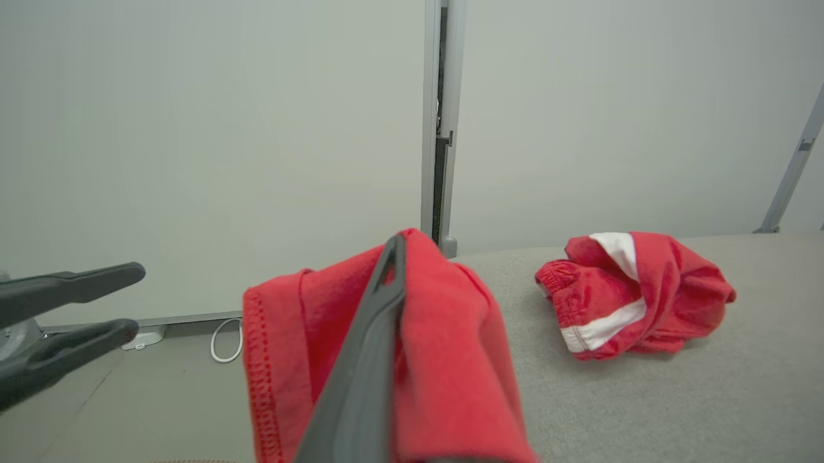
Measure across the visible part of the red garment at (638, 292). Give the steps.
Real span ≈ 15.5 cm
Opposite edges: (551, 300), (729, 284)
Span in the image = √((729 − 551)² + (300 − 284)²) = 179 px
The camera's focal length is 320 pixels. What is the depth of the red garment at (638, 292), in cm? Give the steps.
Depth = focal length × real span / span in the image = 320 × 15.5 / 179 = 27.7 cm
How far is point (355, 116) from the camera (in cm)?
64.1
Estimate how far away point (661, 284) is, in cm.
24.8
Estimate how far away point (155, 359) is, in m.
0.74
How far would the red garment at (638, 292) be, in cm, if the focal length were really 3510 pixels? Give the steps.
Depth = focal length × real span / span in the image = 3510 × 15.5 / 179 = 303.9 cm
